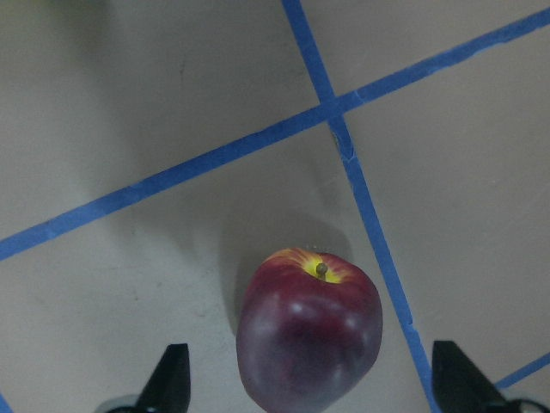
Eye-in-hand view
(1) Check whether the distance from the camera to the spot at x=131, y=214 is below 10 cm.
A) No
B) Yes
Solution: A
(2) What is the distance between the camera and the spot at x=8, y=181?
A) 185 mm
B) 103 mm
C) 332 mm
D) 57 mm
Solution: A
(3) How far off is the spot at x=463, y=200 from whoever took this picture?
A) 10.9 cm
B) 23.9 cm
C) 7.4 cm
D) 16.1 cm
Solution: B
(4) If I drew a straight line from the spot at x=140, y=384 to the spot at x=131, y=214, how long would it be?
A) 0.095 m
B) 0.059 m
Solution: A
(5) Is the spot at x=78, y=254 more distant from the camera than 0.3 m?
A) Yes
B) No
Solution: B
